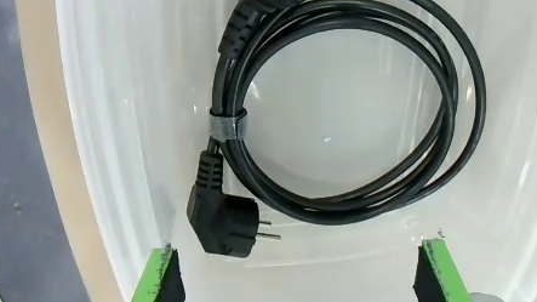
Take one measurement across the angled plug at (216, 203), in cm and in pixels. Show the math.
Physical size: about 4.0 cm
Opposite edges: (190, 198), (259, 212)
Size in the image = sqrt((259 - 190)^2 + (212 - 198)^2) = 70 px
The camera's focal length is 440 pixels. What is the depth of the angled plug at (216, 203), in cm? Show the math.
Distance from the camera = focal length * physical size / size in the image = 440 * 4.0 / 70 = 25.1 cm
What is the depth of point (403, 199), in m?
0.271
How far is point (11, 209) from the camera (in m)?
1.186
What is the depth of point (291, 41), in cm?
21.7
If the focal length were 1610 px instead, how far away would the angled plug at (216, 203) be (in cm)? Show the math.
Distance from the camera = focal length * physical size / size in the image = 1610 * 4.0 / 70 = 92.0 cm
